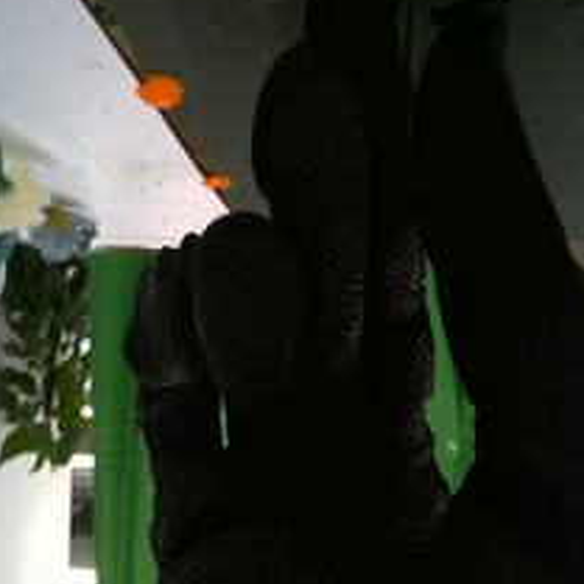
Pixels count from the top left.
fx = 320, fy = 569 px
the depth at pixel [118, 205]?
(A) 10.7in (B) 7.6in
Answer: A
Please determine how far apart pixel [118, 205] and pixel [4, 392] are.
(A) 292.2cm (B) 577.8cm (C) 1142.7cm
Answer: A
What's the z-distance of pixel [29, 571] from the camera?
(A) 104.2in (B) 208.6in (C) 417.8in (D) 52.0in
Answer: A
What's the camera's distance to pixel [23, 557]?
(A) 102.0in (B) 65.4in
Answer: A
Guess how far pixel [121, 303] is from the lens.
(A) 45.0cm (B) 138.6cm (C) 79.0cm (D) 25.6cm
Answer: B
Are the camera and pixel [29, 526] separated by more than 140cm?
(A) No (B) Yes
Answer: B
